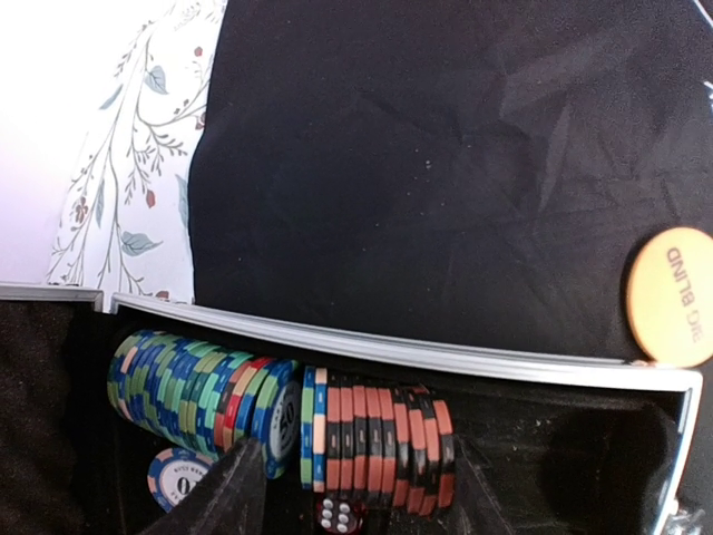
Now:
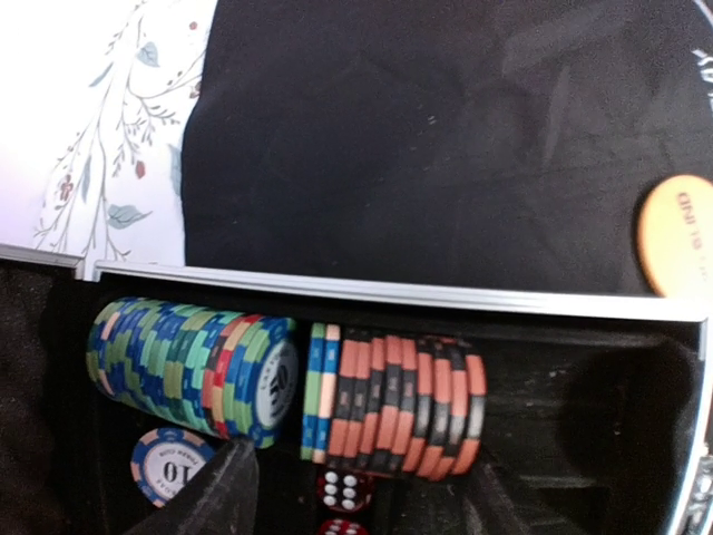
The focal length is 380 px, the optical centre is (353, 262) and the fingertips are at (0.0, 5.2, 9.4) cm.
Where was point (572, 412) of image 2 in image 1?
[555, 457]
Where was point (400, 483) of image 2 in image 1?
[389, 513]
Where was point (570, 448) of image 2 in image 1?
[552, 491]
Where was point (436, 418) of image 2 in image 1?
[417, 463]
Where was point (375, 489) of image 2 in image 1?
[367, 515]
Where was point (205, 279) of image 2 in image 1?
[215, 323]
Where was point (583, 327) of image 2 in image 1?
[566, 389]
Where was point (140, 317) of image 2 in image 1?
[157, 353]
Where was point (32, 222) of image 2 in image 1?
[50, 241]
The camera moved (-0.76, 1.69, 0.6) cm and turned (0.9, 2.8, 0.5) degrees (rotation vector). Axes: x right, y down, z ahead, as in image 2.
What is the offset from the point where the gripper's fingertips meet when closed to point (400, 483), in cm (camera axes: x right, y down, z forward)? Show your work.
Match in image 1: (389, 513)
Lens distortion: too large to triangulate
Depth ≈ 10.4 cm
Right of the camera ≈ 1.5 cm
Down from the camera ≈ 6.9 cm
Offset = (right, down, depth) − fingertips = (1.5, 6.9, 10.4) − (0.0, 5.2, 9.4) = (1.5, 1.7, 1.0) cm
If I closed now, would that point be between the fingertips? no
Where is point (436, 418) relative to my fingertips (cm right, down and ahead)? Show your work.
Match in image 1: (417, 463)
Lens distortion: too large to triangulate
Depth ≈ 8.1 cm
Right of the camera ≈ 1.9 cm
Down from the camera ≈ 3.6 cm
Offset = (right, down, depth) − fingertips = (1.9, 3.6, 8.1) − (0.0, 5.2, 9.4) = (1.9, -1.6, -1.3) cm
If I closed now, would that point be between the fingertips? no
